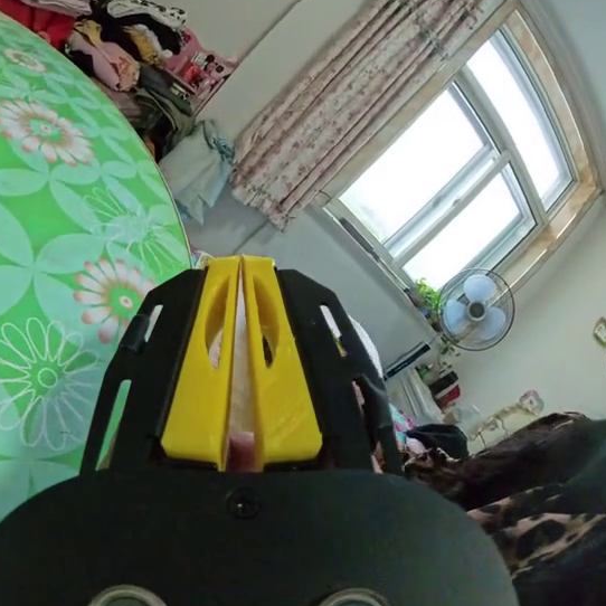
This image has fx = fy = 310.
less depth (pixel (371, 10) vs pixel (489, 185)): pixel (371, 10)
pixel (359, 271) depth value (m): 2.57
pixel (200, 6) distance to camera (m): 1.40
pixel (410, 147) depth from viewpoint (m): 2.48
